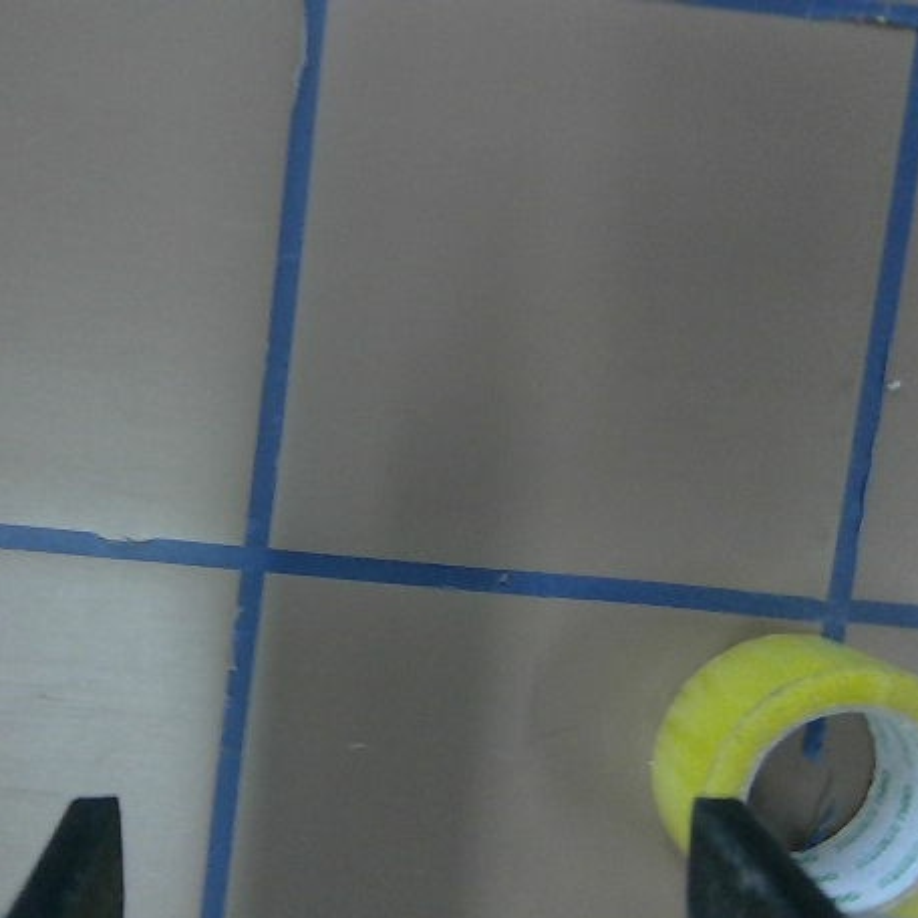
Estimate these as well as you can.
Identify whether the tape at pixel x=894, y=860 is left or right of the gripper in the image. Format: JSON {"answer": "right"}
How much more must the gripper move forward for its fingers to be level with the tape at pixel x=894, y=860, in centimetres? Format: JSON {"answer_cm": 18}
